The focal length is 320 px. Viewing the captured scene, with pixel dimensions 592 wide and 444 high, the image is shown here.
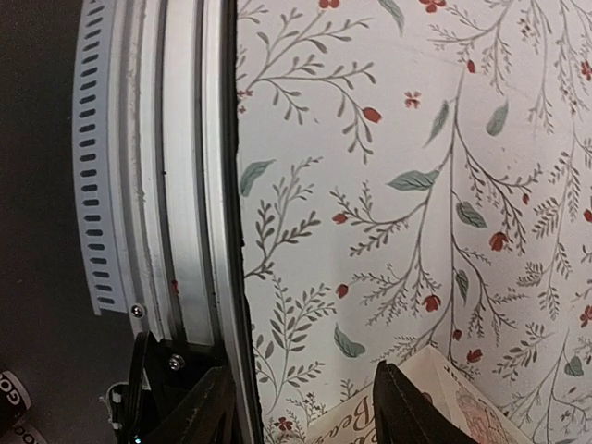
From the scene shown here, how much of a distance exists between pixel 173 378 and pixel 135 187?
0.480ft

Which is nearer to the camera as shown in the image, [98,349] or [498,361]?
[498,361]

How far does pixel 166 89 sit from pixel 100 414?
31.9 centimetres

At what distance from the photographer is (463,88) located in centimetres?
15.5

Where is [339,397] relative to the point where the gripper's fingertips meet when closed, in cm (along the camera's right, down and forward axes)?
(2.8, 7.3, 10.4)

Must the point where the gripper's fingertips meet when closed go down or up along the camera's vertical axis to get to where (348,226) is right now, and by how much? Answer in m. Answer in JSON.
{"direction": "up", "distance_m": 0.049}

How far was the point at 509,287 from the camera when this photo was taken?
6.65 inches

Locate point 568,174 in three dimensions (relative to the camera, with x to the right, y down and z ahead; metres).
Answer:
(0.177, -0.030, 0.151)

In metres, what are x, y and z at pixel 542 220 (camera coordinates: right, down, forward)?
(0.156, 0.000, 0.159)

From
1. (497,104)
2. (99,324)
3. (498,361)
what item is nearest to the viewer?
(497,104)

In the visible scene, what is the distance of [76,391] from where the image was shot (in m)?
0.242

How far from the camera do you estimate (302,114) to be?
0.561 feet

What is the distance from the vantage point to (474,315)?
0.175m

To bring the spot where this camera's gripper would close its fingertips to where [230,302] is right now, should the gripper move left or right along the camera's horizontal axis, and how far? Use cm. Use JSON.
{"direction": "left", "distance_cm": 4.4}

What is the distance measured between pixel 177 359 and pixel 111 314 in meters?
0.065

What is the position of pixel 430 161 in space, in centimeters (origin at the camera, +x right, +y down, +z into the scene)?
(7.5, -3.3, 16.5)

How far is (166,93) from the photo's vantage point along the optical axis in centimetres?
17.9

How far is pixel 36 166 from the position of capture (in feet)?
0.667

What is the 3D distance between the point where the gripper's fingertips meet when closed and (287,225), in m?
0.102

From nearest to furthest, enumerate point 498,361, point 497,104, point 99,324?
1. point 497,104
2. point 498,361
3. point 99,324

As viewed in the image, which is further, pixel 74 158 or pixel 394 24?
pixel 74 158

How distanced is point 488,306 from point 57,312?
350 mm

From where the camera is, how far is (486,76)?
0.496ft

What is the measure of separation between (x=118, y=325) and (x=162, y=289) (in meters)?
0.060

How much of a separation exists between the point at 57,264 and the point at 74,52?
17.6cm

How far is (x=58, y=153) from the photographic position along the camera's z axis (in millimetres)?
197

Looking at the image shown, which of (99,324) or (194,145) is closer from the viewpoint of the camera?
(194,145)
